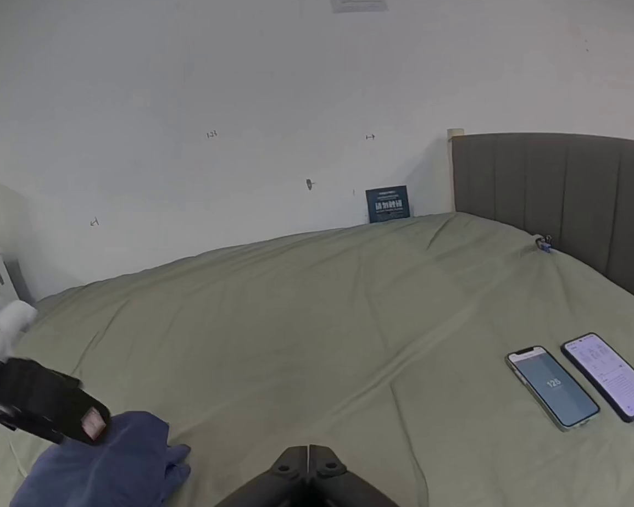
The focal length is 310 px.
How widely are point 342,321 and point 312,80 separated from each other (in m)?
1.02

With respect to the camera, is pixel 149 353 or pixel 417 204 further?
pixel 417 204

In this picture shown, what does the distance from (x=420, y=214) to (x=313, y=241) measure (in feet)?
1.83

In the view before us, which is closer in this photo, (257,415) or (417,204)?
(257,415)

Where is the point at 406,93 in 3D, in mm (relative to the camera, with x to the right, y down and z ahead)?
(365, -676, 1177)

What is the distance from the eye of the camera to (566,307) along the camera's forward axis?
435 millimetres

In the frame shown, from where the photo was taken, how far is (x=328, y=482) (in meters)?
0.07

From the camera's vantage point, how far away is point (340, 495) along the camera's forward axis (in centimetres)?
6.3

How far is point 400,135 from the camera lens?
4.027ft

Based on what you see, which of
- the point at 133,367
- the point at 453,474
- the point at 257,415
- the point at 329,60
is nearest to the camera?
the point at 453,474

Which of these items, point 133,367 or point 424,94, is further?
point 424,94

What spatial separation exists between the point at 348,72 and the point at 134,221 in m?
1.08

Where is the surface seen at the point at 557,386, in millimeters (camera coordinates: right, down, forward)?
(312, 151, 295)

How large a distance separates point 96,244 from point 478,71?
74.33 inches

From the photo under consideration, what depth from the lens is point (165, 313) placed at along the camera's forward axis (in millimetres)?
681

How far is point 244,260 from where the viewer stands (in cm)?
97.6

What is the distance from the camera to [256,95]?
3.756ft

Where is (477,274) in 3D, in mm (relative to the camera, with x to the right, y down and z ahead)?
(330, 31, 592)

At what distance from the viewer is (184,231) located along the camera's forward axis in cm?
126.7

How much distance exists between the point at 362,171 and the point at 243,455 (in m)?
1.16

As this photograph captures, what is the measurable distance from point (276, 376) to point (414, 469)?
23.3cm

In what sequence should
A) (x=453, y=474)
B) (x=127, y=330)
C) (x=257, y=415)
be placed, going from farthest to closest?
(x=127, y=330), (x=257, y=415), (x=453, y=474)

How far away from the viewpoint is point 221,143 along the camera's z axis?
46.66 inches
